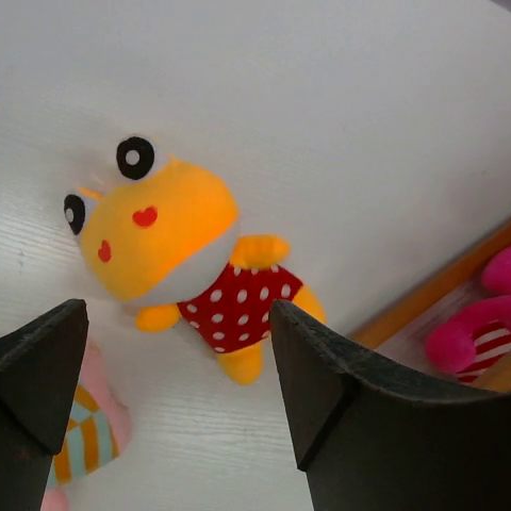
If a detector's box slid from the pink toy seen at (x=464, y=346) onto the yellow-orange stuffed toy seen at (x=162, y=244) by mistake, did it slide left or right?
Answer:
left
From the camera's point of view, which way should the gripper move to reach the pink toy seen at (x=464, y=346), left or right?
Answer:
right
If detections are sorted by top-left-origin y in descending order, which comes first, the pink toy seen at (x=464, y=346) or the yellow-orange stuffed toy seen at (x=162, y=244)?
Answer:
the pink toy
